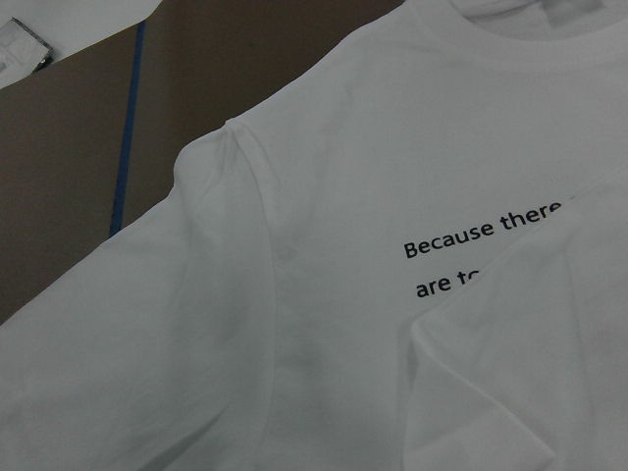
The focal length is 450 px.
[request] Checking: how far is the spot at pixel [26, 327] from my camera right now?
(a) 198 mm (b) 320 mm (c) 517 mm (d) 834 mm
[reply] b
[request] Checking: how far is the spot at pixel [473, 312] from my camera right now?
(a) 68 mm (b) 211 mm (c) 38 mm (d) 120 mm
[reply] b
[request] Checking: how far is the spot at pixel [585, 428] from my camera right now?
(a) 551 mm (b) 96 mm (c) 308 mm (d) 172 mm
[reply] d
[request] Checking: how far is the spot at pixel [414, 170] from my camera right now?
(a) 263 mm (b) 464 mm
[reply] a
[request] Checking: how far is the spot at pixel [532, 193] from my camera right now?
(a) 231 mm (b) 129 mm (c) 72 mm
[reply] a
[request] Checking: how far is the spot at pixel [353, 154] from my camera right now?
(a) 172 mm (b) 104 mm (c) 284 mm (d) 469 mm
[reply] c
